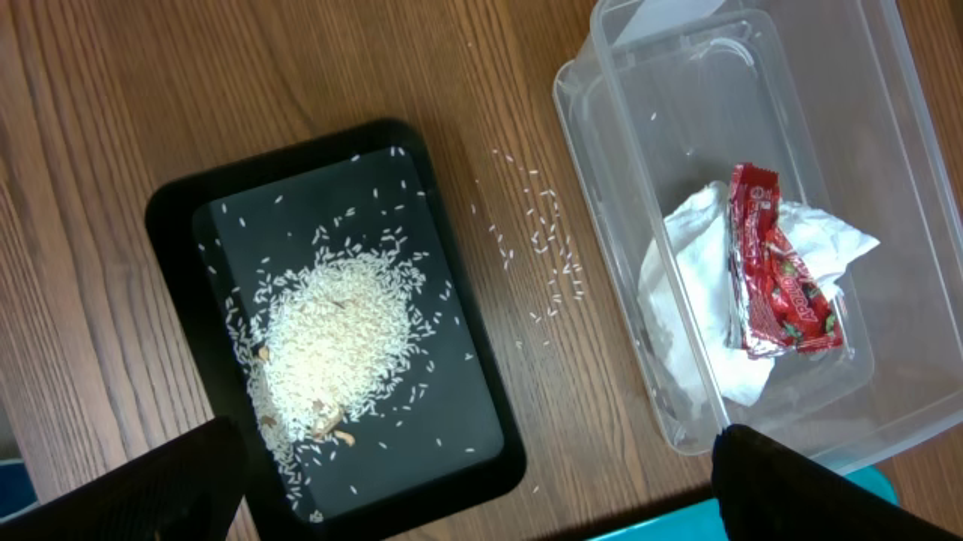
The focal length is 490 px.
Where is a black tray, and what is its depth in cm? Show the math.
Position in the image: (419, 480)
Endpoints: (204, 383), (473, 296)
Span in the image = sqrt((473 - 204)**2 + (383 - 296)**2) = 283 px
Physical span ~ 19.3 cm
Depth = focal length * physical span / span in the image = 490 * 19.3 / 283 = 33.4 cm
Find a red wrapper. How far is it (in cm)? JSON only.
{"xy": [784, 317], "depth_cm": 33.2}
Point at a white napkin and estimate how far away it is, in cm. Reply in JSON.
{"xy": [823, 238], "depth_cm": 34.4}
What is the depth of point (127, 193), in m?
0.344
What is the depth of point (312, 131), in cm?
35.7
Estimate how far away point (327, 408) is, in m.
0.359
